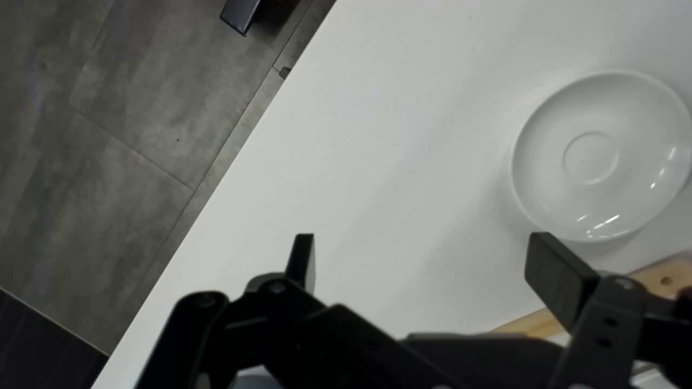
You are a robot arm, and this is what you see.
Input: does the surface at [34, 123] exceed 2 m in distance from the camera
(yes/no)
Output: No.
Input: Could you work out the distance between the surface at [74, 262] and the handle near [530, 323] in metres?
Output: 1.42 m.
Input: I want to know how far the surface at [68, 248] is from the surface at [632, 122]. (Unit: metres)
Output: 1.50 m.
